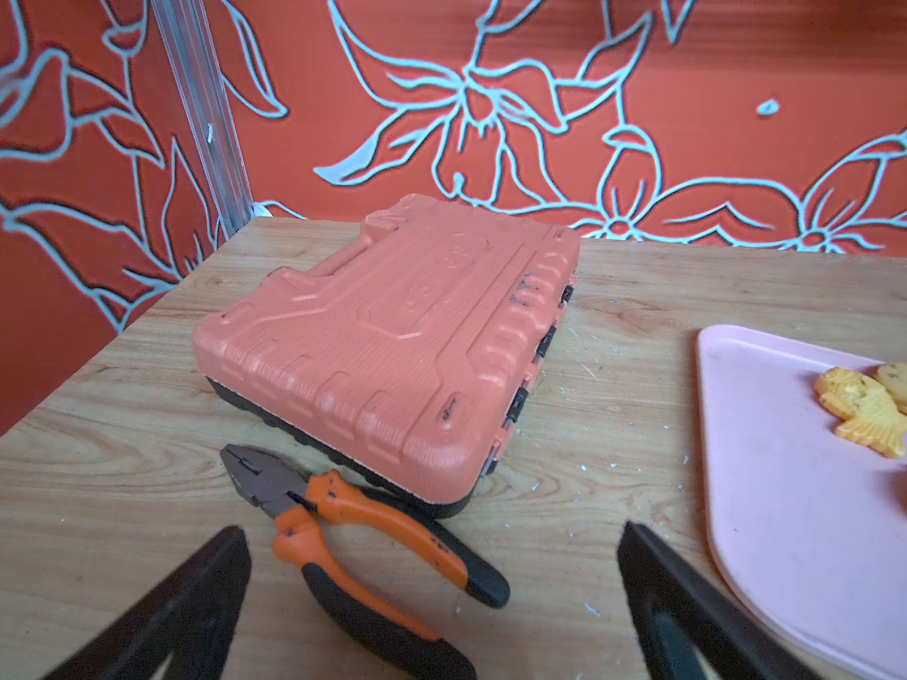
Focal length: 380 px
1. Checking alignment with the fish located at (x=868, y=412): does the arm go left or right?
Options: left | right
right
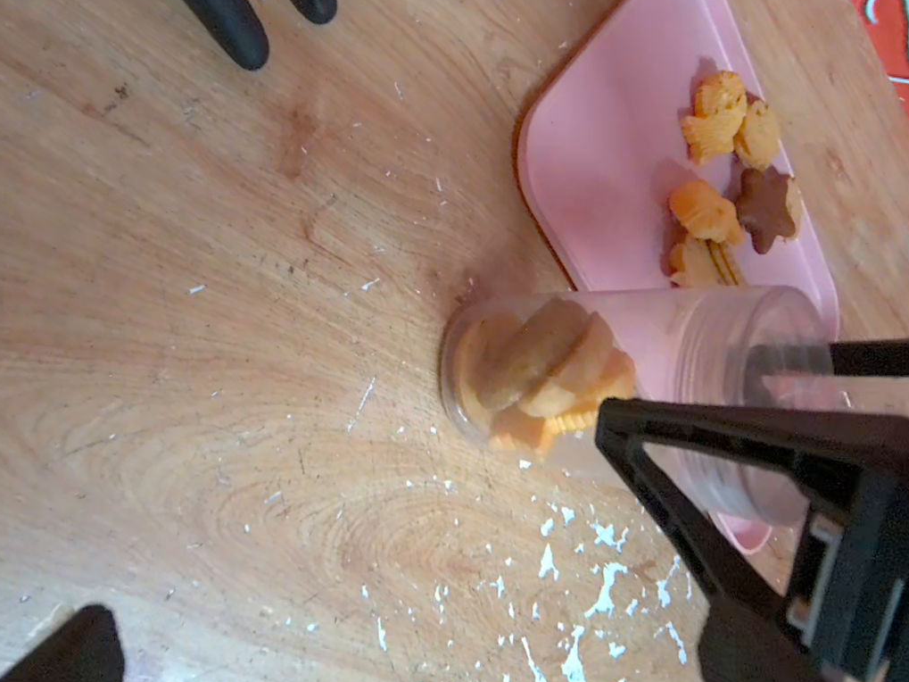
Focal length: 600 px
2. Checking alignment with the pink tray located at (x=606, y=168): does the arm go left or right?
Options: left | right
right
